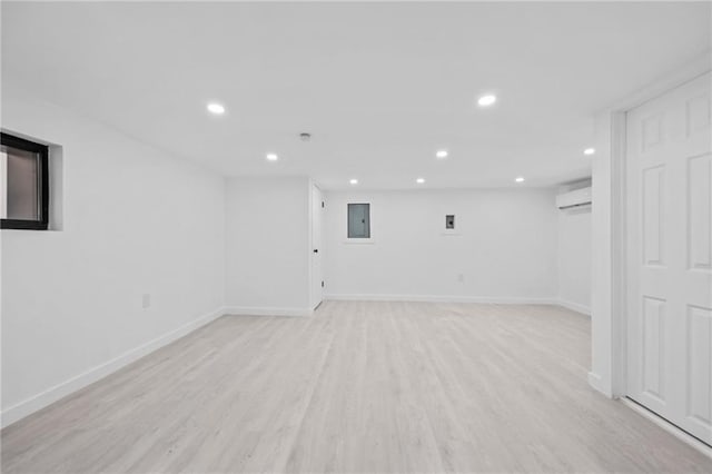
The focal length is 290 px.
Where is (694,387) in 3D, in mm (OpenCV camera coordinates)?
(2069, 921, 1765)

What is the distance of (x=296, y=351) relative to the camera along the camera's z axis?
3.22 m

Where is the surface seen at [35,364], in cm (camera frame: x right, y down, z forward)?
(-228, 91, 205)

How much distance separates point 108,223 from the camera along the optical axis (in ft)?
8.75

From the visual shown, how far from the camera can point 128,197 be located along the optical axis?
2.89 m

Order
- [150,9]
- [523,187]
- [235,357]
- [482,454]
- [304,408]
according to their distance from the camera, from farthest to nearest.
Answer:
[523,187] → [235,357] → [304,408] → [482,454] → [150,9]

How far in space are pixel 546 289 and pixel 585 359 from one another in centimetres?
304

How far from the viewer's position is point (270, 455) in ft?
5.35

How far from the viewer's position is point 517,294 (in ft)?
18.7

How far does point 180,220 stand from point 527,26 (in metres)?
3.90

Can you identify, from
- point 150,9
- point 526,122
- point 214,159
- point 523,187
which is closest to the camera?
point 150,9

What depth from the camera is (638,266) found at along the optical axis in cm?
212

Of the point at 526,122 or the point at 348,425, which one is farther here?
the point at 526,122

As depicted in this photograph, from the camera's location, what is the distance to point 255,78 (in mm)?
1830

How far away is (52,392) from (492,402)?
10.8 feet

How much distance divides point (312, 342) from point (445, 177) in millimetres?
3272

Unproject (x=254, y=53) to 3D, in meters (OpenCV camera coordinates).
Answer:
(-0.56, -1.01, 1.59)

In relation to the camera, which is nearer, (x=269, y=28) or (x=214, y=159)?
(x=269, y=28)

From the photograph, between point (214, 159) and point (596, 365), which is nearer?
point (596, 365)

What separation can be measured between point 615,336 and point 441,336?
6.05ft

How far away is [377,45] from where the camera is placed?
1.50 metres

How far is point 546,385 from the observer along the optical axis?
243 centimetres

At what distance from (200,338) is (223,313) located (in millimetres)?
1169
